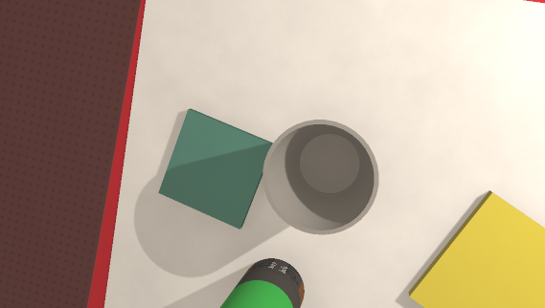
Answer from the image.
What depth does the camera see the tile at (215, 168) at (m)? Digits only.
0.422
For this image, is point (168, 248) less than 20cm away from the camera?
no
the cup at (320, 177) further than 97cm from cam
no
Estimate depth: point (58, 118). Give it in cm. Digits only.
147.2
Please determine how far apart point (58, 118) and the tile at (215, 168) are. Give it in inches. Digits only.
47.2
